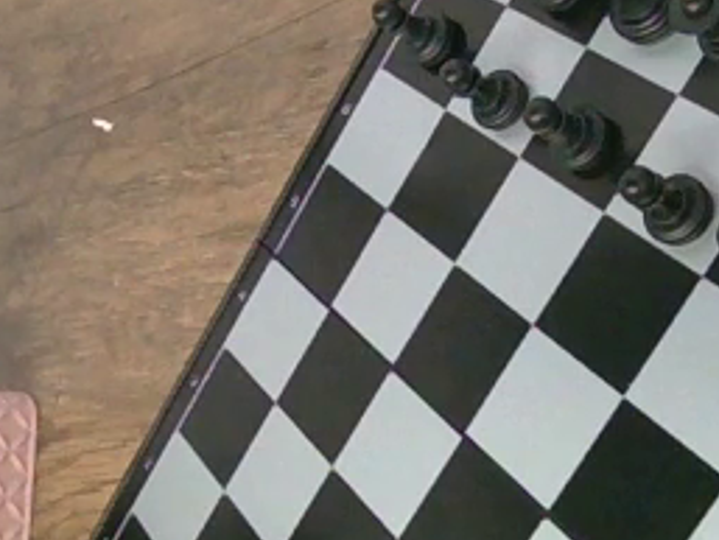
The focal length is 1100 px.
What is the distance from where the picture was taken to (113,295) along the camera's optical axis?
1.372ft

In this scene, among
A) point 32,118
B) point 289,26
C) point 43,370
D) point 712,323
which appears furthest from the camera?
point 32,118

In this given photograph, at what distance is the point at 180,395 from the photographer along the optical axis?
1.147 feet

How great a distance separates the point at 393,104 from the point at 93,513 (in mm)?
188

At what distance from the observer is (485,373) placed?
0.876 ft

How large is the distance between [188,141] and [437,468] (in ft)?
0.610

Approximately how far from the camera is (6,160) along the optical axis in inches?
19.71

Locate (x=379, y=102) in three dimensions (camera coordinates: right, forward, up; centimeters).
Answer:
(0.6, 31.9, 4.8)

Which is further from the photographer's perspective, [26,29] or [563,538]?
[26,29]

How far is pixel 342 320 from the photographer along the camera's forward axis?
12.07 inches

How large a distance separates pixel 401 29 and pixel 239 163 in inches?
3.78

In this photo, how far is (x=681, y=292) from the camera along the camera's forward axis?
235mm

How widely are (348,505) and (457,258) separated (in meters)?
0.071

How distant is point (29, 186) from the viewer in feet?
1.581

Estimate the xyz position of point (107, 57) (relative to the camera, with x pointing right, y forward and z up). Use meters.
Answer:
(-0.102, 0.462, 0.087)

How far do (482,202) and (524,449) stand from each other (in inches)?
2.60

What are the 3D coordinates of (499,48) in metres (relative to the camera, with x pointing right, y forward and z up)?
(0.037, 0.291, 0.058)

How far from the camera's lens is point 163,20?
439mm

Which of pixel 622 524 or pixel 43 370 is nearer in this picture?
pixel 622 524

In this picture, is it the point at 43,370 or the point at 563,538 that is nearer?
the point at 563,538

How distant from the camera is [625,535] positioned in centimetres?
23.0

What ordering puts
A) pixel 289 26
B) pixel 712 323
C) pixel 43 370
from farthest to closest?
1. pixel 43 370
2. pixel 289 26
3. pixel 712 323
